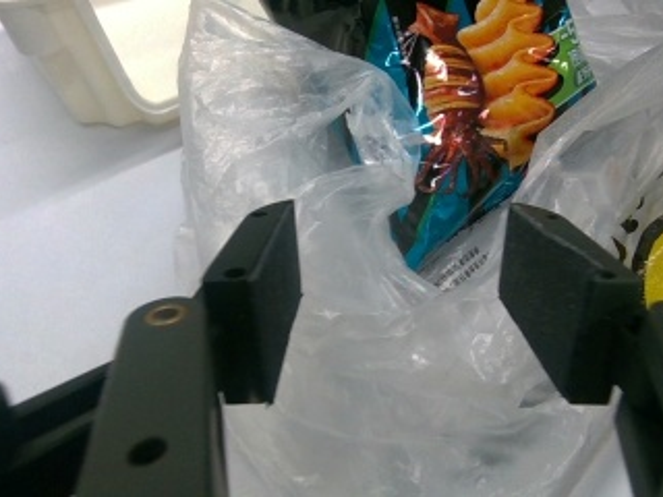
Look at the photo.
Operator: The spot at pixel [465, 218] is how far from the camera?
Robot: Its depth is about 0.183 m.
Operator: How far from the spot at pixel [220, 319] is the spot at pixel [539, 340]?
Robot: That's roughly 0.061 m.
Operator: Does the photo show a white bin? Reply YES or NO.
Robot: YES
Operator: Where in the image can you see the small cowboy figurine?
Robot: This image doesn't seem to have a small cowboy figurine in it.
